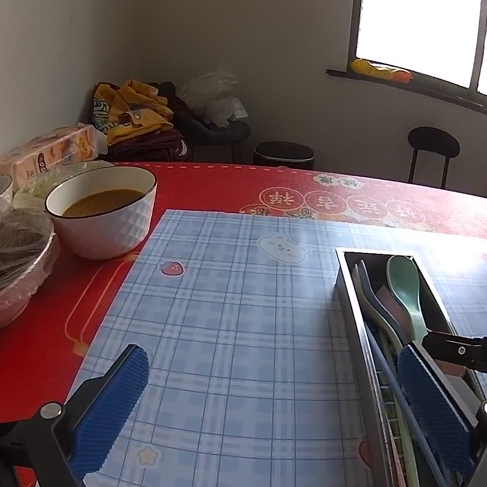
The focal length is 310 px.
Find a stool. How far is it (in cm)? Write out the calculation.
Position in the image: (272, 153)
Endpoints: (254, 152), (314, 157)
Size in the image = √((314 - 254)² + (157 - 152)²) = 60 px
Actual size ≈ 22.2 cm
Depth = focal length · actual size / size in the image = 310 · 22.2 / 60 = 114.7 cm
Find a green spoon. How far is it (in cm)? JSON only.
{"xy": [400, 269], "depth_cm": 30.5}
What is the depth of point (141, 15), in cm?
86.6
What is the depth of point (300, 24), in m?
0.97
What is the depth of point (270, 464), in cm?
17.6
